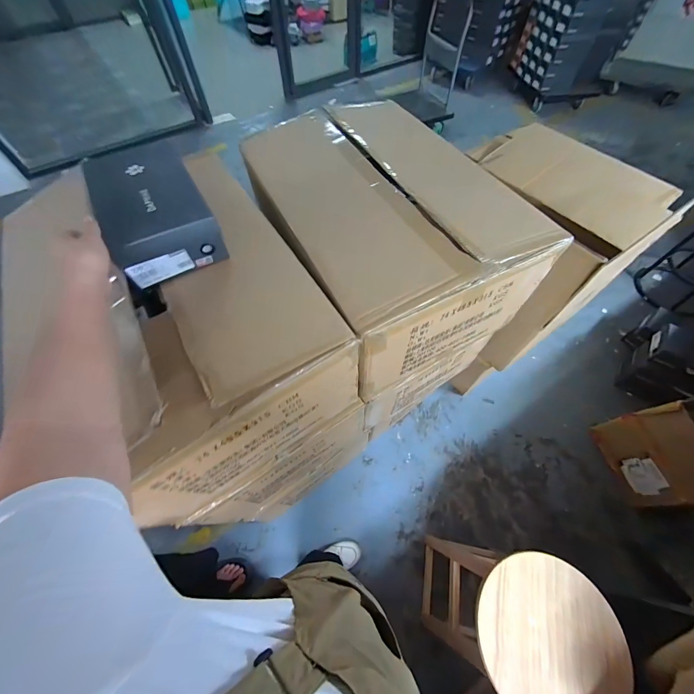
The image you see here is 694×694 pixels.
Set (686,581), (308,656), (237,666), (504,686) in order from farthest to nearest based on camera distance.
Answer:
(686,581)
(504,686)
(308,656)
(237,666)

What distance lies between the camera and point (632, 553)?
104.6cm

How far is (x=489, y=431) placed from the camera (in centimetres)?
135.4

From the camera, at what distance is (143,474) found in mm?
413

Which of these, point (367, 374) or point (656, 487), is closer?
point (367, 374)

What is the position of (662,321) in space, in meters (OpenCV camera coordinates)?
(1.423, -0.113, 1.353)

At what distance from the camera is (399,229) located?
691 mm

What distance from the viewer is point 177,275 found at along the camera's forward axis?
0.580 meters

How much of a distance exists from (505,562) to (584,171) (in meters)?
1.432

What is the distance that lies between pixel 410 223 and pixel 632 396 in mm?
1478

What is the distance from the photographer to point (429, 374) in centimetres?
89.8

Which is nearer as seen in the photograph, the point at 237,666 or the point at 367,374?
the point at 237,666

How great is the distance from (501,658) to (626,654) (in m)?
0.235

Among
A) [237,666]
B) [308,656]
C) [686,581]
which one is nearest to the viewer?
[237,666]

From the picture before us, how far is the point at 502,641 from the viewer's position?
587 millimetres

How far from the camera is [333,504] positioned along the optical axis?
1237 mm

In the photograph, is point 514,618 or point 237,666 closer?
point 237,666

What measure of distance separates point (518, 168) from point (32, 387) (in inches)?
63.37

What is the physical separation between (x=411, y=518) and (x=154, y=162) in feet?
4.504

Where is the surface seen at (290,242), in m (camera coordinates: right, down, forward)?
(-0.118, -0.221, 0.632)

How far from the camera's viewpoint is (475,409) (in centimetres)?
143.9

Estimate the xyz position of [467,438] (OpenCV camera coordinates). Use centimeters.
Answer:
(54.5, 41.4, 135.9)

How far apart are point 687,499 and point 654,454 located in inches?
5.82
